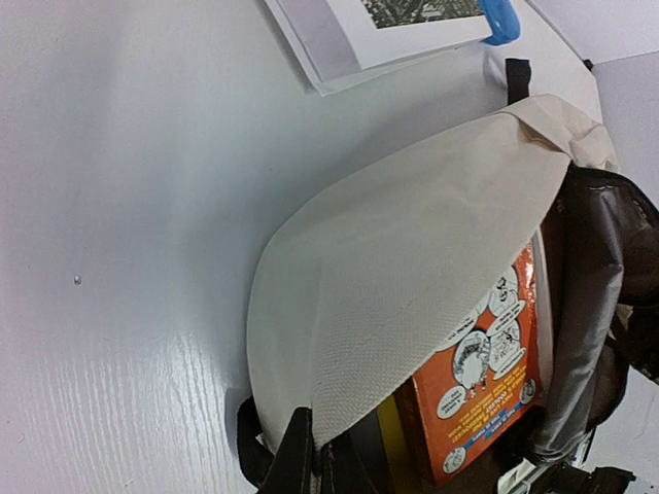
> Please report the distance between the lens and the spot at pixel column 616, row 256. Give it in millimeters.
The spot at pixel column 616, row 256 sits about 181 millimeters away.
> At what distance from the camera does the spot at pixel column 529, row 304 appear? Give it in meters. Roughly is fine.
Its depth is about 0.24 meters.
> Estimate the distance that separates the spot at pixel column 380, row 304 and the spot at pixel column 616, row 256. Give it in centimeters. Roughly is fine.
Estimated: 20 centimeters.
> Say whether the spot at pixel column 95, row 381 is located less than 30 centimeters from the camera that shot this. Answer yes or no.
yes
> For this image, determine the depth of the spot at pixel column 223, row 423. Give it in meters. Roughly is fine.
It's roughly 0.17 meters from the lens.
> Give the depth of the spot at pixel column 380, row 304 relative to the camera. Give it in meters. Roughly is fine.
I'd say 0.11 meters.
